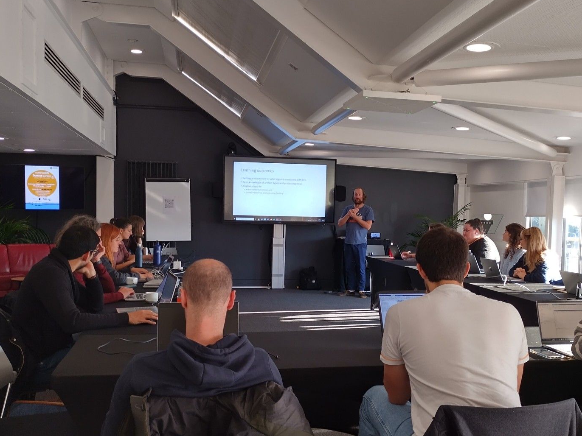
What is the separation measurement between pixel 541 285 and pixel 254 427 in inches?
164

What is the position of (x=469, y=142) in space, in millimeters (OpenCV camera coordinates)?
(2734, -1152, 8350)

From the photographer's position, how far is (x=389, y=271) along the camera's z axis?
746 cm

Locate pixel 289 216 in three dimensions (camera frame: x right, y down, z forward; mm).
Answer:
(-16, -15, 9736)

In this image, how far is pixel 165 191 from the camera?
31.2ft

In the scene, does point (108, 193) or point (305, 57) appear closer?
point (305, 57)

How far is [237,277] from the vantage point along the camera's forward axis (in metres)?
10.0

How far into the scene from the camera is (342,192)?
1015 cm

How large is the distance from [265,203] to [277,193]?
0.29 m

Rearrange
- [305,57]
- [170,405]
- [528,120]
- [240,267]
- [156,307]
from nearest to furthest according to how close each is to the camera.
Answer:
[170,405] → [156,307] → [305,57] → [528,120] → [240,267]

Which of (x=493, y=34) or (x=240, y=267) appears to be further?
(x=240, y=267)

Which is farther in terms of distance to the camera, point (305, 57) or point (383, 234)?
point (383, 234)

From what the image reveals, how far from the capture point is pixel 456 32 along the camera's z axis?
312 cm

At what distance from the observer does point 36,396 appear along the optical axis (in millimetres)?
4036

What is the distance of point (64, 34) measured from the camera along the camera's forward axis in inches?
214

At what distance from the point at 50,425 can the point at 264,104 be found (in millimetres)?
5488

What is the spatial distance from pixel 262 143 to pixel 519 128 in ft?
14.4

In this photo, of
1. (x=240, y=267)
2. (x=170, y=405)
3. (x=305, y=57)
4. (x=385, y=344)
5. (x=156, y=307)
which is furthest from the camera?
(x=240, y=267)

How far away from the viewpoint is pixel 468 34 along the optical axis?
3050 millimetres

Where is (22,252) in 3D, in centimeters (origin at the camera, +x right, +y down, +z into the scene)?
(-391, 50, 818)

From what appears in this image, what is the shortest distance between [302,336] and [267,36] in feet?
10.8

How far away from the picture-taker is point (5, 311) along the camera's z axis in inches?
122

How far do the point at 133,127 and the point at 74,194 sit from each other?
4.97 ft
